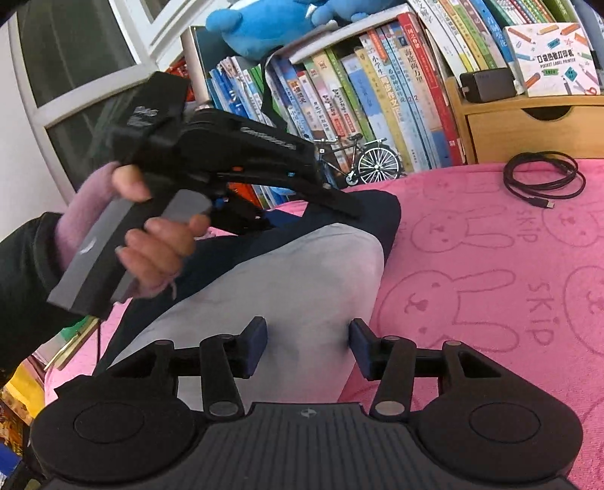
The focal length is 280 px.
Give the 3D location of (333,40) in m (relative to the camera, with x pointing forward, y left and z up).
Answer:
(0.305, -0.037, 0.313)

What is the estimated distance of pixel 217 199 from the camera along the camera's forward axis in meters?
0.183

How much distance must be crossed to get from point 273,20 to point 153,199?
1.200 ft

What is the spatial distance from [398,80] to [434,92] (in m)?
0.058

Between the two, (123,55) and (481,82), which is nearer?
(481,82)

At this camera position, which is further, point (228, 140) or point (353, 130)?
point (353, 130)

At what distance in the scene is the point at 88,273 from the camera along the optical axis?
127mm

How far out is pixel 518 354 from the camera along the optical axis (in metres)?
0.118

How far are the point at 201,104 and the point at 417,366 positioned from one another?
0.520 m

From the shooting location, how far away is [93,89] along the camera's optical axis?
1.670 ft

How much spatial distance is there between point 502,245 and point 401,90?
266 millimetres

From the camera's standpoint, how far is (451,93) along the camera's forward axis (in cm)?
27.1

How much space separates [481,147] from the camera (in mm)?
284

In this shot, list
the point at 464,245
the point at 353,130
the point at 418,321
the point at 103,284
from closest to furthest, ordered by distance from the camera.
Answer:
1. the point at 103,284
2. the point at 418,321
3. the point at 464,245
4. the point at 353,130

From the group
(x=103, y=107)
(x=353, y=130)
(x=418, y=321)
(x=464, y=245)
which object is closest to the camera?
(x=418, y=321)

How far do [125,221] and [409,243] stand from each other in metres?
0.228

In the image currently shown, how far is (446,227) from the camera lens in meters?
0.243

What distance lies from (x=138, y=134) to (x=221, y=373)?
0.138m

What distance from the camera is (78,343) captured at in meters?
0.411

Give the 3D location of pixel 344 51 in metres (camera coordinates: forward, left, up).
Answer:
(0.328, -0.054, 0.311)

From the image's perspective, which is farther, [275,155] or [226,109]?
[226,109]

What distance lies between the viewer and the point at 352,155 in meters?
0.413

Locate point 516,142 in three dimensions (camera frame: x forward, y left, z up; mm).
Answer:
(250, -252, 146)
